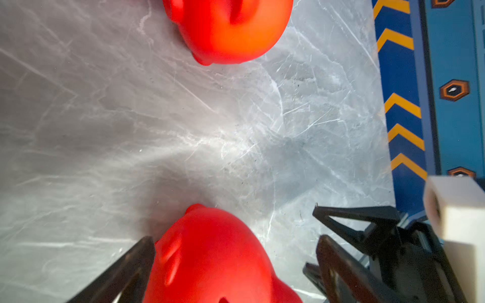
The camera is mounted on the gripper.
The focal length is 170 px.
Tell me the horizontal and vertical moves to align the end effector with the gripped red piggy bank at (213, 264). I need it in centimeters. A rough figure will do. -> Left 2 centimetres; down 2 centimetres.
